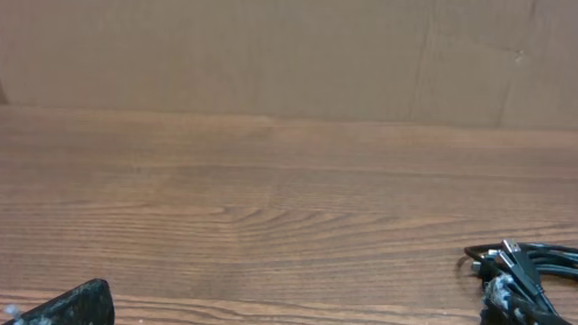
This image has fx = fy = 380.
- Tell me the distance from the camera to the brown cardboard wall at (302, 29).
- 22.2 in
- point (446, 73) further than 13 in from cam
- yes
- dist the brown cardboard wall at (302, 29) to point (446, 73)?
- 9.2 in
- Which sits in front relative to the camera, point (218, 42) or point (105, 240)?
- point (105, 240)
